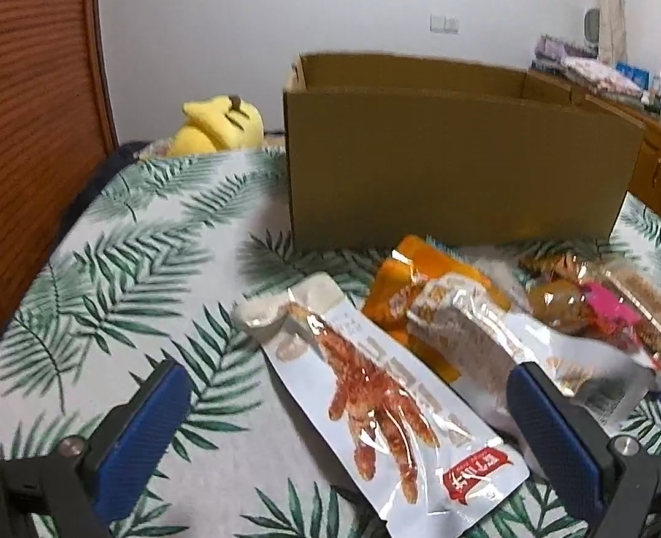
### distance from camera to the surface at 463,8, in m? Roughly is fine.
1.64 meters

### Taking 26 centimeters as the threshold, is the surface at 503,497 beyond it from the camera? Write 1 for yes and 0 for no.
0

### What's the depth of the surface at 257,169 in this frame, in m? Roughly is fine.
0.42 meters

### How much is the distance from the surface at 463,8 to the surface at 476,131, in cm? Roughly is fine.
206 centimeters

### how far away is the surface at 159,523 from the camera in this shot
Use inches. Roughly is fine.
5 inches

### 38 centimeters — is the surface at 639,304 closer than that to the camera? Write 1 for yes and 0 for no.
1

